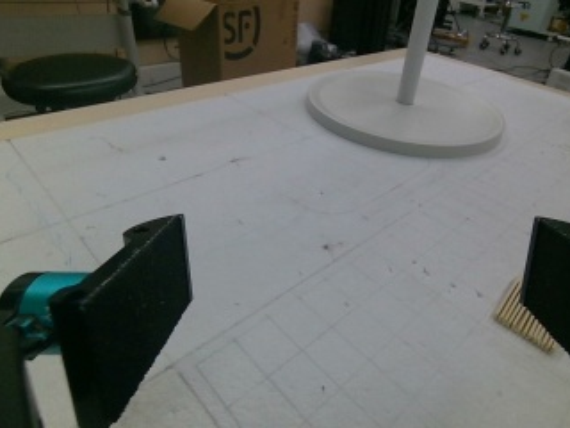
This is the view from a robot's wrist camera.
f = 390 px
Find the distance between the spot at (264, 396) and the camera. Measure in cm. 15
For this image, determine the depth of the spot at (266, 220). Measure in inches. 10
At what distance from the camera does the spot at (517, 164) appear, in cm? 33
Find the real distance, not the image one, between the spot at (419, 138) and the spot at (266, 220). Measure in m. 0.17
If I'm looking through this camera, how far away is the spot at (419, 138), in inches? 13
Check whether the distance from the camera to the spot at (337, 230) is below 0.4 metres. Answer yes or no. Yes.
